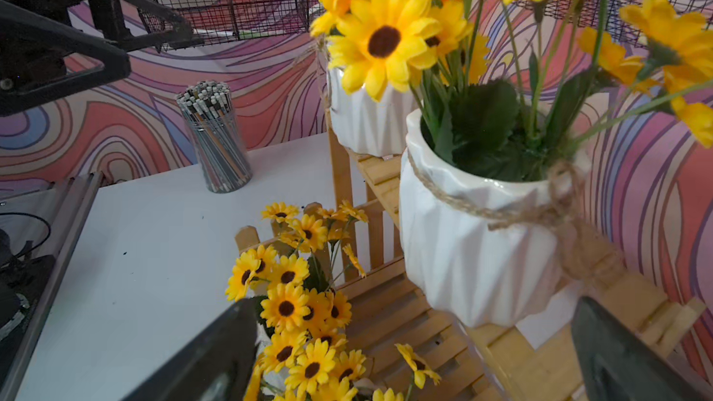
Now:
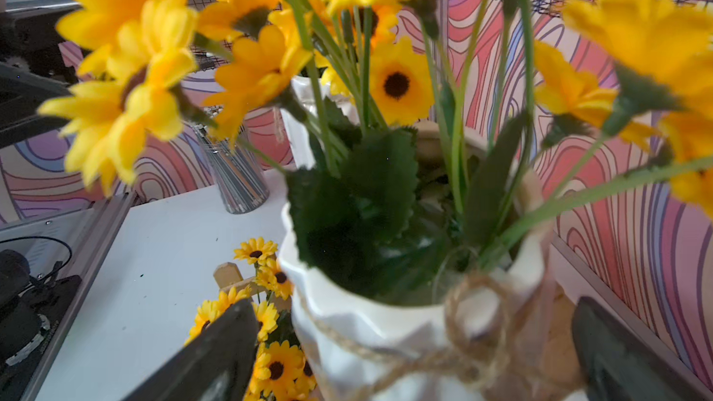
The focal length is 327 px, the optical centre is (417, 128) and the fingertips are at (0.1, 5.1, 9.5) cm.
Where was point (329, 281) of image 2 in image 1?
[466, 173]
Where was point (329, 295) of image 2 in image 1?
[469, 178]
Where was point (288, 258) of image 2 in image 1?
[434, 169]
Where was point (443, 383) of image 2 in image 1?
[537, 237]
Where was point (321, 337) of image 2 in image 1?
[449, 212]
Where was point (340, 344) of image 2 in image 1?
[469, 211]
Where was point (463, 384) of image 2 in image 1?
[548, 229]
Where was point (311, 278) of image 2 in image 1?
[454, 171]
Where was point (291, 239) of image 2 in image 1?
[430, 151]
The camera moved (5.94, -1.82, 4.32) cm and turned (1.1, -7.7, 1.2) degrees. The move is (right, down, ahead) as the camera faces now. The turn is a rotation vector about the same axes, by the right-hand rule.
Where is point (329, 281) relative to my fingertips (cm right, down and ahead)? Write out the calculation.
Match in image 1: (466, 173)
Lens distortion: small
Without the rotation = (466, 173) rotated by (-1.1, 7.7, -1.2) degrees = (513, 179)
Disparity in x = 513 − 329 = 184 px
Pixels from centre = 513 − 417 = 96 px
Depth = (focal length × move right − pixels from centre × move ahead) ÷ disparity = (327 × 5.94 − 96 × 4.32) ÷ 184 = (1942.38 − 414.72) ÷ 184 = 1527.66 ÷ 184 = 8.3 cm
Right of the camera ≈ -2.2 cm
Down from the camera ≈ 3.6 cm
Offset = (right, down, depth) − fingertips = (-2.2, 3.6, 8.3) − (0.1, 5.1, 9.5) = (-2.3, -1.5, -1.2) cm
Between the fingers? no
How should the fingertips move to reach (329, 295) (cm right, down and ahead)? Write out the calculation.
Match in image 1: (469, 178)
Lens distortion: small
Without the rotation = (469, 178) rotated by (-1.1, 7.7, -1.2) degrees = (517, 185)
Disparity in x = 517 − 329 = 188 px
Pixels from centre = 517 − 417 = 100 px
Depth = (focal length × move right − pixels from centre × move ahead) ÷ disparity = (327 × 5.94 − 100 × 4.32) ÷ 188 = (1942.38 − 432) ÷ 188 = 1510.38 ÷ 188 = 8.0 cm
Right of the camera ≈ -2.2 cm
Down from the camera ≈ 3.8 cm
Offset = (right, down, depth) − fingertips = (-2.2, 3.8, 8.0) − (0.1, 5.1, 9.5) = (-2.3, -1.3, -1.5) cm
Between the fingers? maybe
